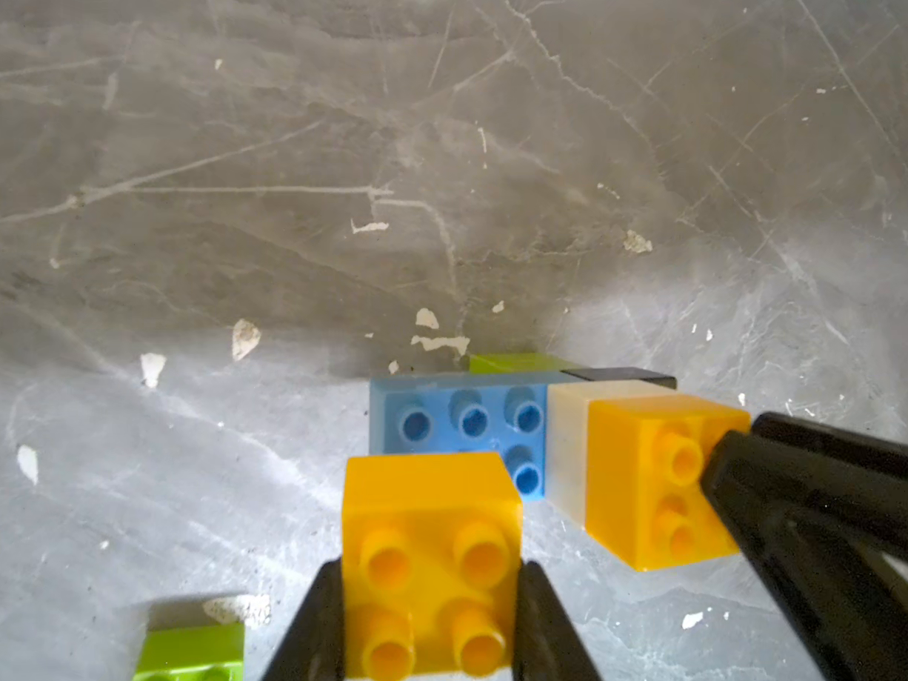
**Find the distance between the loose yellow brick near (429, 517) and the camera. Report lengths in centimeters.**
approximately 8.4 centimetres

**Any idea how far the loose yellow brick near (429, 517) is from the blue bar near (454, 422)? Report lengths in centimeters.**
approximately 5.1 centimetres

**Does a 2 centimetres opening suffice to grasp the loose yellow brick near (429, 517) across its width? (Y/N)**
N

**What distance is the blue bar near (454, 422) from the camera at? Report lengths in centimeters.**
approximately 13.3 centimetres

